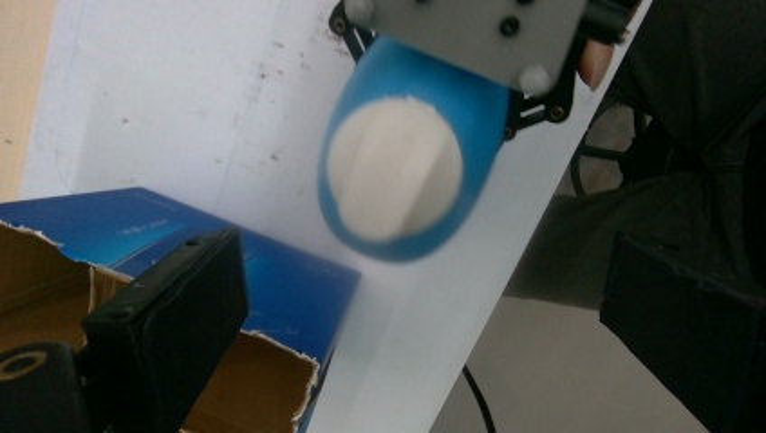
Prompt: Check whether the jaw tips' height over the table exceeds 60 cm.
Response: No.

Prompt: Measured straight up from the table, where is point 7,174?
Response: Roughly 0.0 cm.

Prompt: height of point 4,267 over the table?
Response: Roughly 11.7 cm.

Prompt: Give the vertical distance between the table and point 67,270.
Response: Roughly 6.5 cm.

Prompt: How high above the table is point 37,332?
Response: Roughly 12.5 cm.

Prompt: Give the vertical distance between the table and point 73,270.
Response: Roughly 5.8 cm.

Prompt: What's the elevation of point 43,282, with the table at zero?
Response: Roughly 8.7 cm.

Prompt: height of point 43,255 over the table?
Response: Roughly 8.7 cm.

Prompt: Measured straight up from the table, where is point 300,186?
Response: Roughly 0.0 cm.

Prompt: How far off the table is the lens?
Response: Roughly 37.6 cm.

